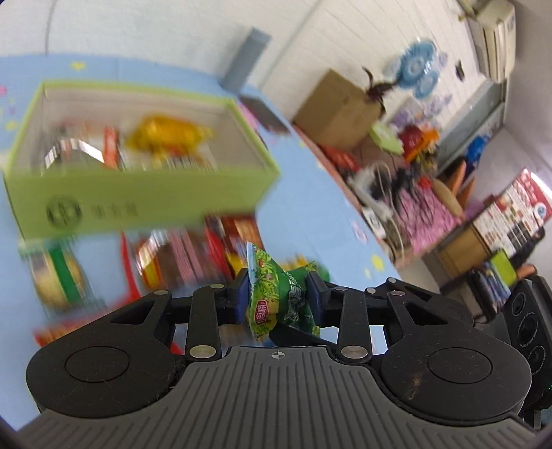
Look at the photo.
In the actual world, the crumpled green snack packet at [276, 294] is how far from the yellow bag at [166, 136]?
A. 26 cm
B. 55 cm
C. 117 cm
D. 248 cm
A

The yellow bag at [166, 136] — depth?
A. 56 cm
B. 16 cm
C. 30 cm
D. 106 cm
C

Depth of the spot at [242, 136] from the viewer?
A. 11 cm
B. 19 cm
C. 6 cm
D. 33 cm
D

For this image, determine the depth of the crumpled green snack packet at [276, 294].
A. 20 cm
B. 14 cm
B

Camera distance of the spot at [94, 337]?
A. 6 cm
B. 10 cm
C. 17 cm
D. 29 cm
A

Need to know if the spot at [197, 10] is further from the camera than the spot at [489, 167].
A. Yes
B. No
B

